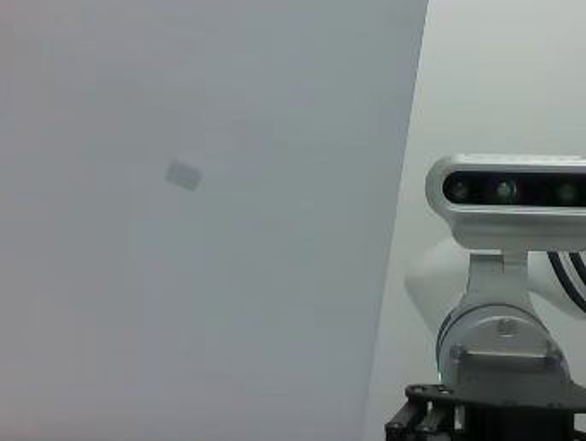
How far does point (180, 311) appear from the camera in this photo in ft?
3.119

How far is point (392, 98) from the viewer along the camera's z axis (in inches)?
37.70

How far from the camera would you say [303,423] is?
0.960 m

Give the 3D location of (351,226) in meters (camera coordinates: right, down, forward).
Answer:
(0.054, 0.006, 0.960)

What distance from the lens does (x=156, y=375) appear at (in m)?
0.950

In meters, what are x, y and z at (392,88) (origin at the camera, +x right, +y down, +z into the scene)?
(0.092, -0.123, 0.957)

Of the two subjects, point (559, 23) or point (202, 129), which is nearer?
point (202, 129)

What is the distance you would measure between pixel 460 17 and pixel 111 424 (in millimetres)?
1016

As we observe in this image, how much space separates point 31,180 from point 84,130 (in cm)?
6.5

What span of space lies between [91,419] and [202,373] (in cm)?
10.7

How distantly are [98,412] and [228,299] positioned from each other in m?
0.154

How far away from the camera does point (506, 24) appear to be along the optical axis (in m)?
1.699

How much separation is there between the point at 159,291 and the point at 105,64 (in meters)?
0.212

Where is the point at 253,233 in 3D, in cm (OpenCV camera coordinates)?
(-3.6, 1.2, 95.3)

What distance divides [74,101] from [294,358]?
0.307m

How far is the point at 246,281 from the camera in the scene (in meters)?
0.954

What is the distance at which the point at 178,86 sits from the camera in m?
0.944

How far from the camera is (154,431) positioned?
3.118 ft

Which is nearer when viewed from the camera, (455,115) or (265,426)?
(265,426)

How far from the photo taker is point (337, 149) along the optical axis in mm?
956
